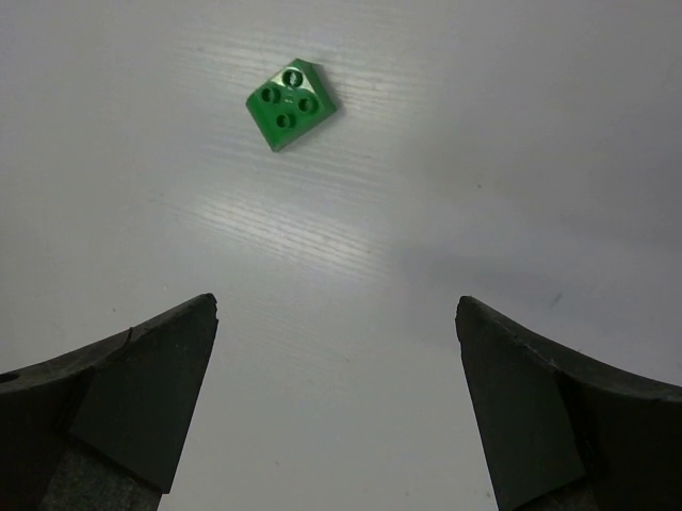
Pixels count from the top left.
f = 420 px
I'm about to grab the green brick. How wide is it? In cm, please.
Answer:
Approximately 4.5 cm.
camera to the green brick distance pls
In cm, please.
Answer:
Approximately 22.9 cm.
